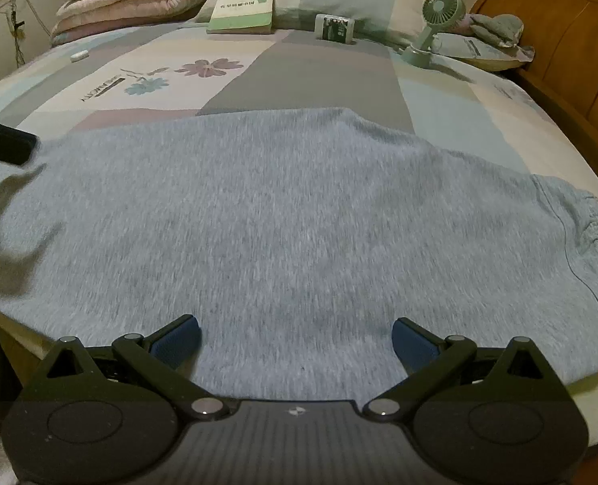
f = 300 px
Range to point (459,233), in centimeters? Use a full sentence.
Point (459,233) sits 19.8 centimeters from the camera.
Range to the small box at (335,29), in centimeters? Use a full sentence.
The distance from the camera to the small box at (335,29) is 55.2 centimeters.
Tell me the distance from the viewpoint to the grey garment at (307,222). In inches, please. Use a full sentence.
The camera is separated from the grey garment at (307,222) by 7.7 inches.
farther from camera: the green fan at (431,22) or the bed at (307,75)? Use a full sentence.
Between the green fan at (431,22) and the bed at (307,75), the object deeper in the scene is the green fan.
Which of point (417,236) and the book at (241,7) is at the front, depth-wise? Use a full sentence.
Between point (417,236) and the book at (241,7), the one more in the foreground is point (417,236).
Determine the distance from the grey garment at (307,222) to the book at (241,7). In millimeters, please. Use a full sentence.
The vector from the grey garment at (307,222) to the book at (241,7) has a length of 745 millimeters.
